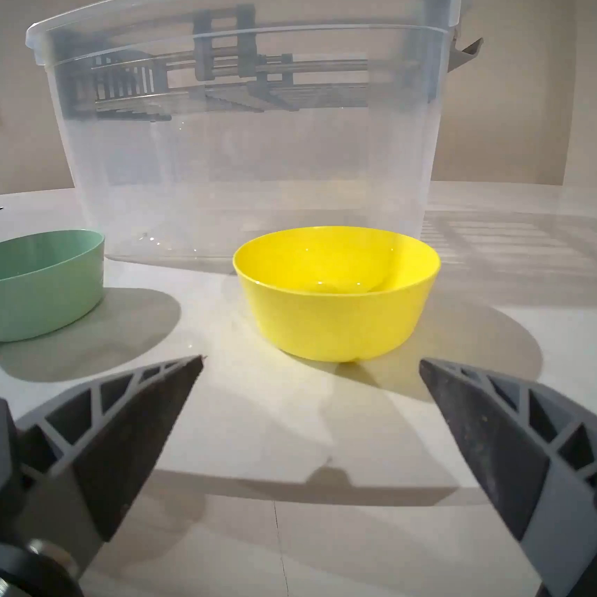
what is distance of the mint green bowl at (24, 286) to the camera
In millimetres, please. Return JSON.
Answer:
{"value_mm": 175}
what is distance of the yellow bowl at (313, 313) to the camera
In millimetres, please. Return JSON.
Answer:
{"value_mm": 153}
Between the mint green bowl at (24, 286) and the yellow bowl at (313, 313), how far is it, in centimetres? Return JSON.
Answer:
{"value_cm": 16.9}
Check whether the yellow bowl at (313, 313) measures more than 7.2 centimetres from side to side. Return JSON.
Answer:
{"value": true}
